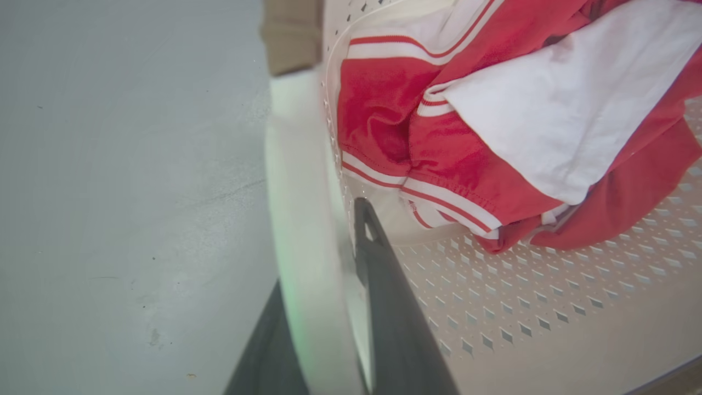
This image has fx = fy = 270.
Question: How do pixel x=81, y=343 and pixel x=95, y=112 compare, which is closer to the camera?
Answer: pixel x=95, y=112

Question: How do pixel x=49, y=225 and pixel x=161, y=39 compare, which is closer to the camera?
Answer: pixel x=161, y=39

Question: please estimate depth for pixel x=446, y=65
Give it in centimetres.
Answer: 19.9

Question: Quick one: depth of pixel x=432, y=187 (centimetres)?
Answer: 20.2

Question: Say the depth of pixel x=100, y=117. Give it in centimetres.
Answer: 19.9

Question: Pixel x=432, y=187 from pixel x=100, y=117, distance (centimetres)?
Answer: 26.0

